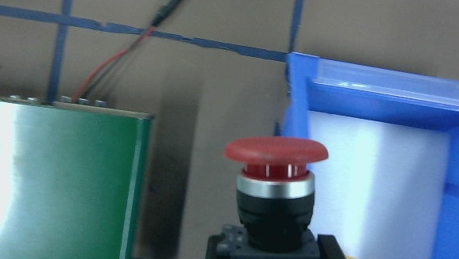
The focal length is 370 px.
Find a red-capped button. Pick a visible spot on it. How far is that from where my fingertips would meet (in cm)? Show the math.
Where the fingertips would meet: at (271, 257), depth ~ 16.0 cm
Red-capped button: at (276, 158), depth ~ 13.8 cm
Ahead = object depth - fingertip depth = 13.8 - 16.0 = -2.2 cm
Right of the fingertips ~ 0.0 cm
Down from the fingertips ~ -4.5 cm
Total distance = sqrt(ahead**2 + right**2 + down**2) = sqrt((-2.2)**2 + 0.0**2 + (-4.5)**2) = 5.0 cm
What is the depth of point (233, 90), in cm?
39.3
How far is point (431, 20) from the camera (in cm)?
40.9
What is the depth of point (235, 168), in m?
0.395
